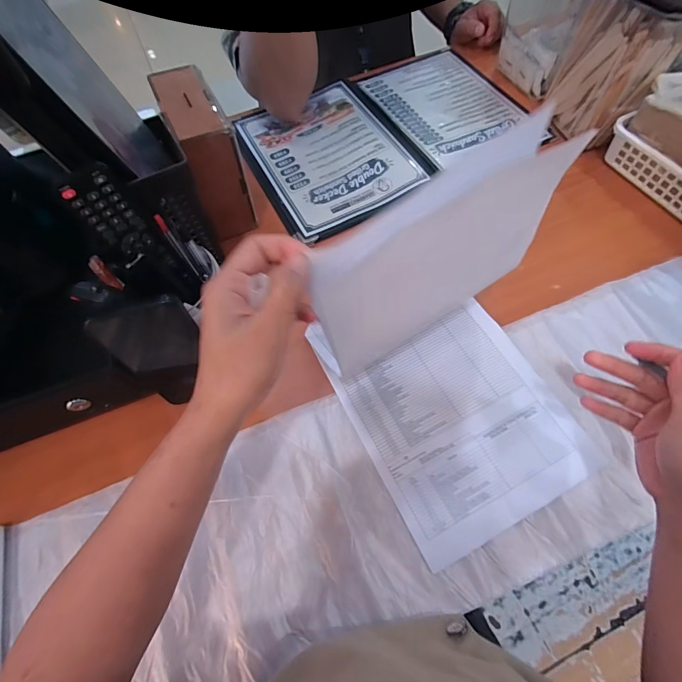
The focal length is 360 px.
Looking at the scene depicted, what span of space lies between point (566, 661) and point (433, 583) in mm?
1071

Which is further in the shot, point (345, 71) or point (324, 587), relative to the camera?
point (345, 71)

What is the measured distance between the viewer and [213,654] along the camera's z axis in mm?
322

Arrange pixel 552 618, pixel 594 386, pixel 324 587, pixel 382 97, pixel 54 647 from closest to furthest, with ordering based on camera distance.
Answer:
pixel 54 647 < pixel 594 386 < pixel 324 587 < pixel 382 97 < pixel 552 618

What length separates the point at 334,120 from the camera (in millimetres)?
626

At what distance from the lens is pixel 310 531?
361 millimetres

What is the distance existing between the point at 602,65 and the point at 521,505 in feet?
1.968

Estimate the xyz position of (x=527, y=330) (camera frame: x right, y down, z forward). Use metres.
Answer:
(0.228, -0.013, 0.442)

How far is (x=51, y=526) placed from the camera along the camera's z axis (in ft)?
1.219

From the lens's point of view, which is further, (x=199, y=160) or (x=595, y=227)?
(x=595, y=227)

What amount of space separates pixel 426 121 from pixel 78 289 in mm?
591

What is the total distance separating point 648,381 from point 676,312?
0.762ft

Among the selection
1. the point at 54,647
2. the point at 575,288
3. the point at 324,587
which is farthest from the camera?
the point at 575,288

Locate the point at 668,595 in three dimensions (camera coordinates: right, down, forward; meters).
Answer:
(0.237, 0.185, 0.263)

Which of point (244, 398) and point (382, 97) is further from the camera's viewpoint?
point (382, 97)

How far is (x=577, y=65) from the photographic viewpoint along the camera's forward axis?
540mm

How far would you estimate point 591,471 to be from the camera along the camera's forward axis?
0.372m

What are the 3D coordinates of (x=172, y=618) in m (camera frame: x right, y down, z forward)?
(-0.154, 0.254, 0.332)

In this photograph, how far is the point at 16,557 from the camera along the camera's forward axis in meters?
0.360

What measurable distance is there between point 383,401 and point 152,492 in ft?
0.850

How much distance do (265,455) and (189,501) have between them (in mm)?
175

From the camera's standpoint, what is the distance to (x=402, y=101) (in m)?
0.655

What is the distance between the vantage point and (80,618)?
0.621 ft
